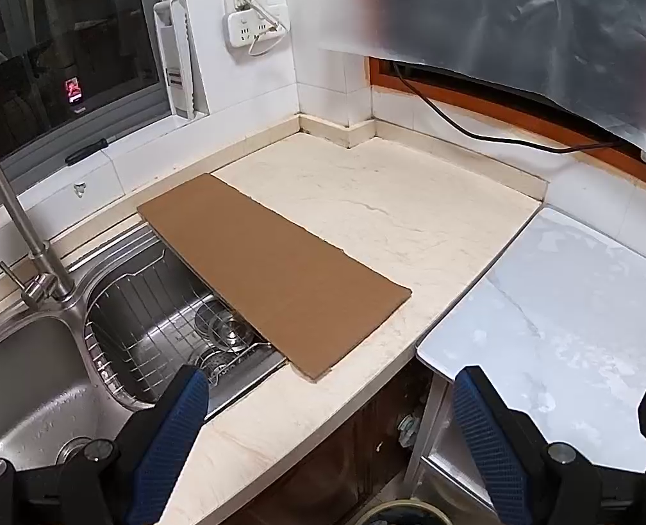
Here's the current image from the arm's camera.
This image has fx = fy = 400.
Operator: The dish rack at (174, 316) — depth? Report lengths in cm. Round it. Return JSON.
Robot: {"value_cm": 67}
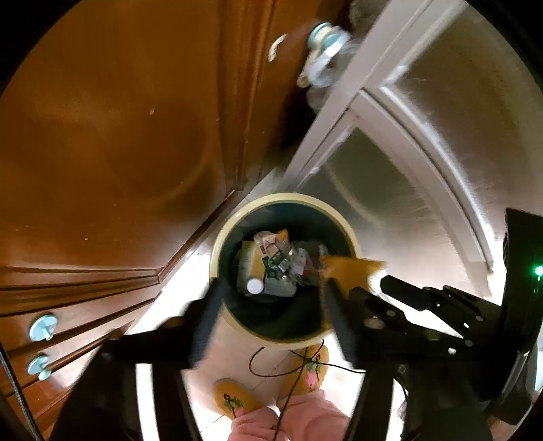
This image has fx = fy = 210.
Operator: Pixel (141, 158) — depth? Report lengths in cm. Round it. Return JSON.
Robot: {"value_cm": 12}
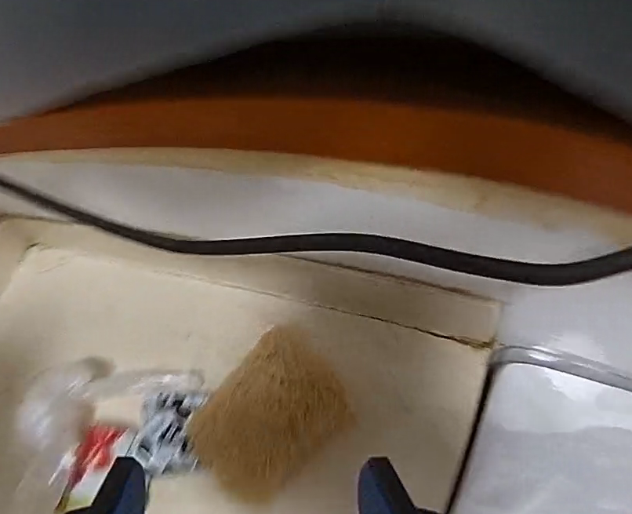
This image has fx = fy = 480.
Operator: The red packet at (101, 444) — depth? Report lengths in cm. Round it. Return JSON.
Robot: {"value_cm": 25}
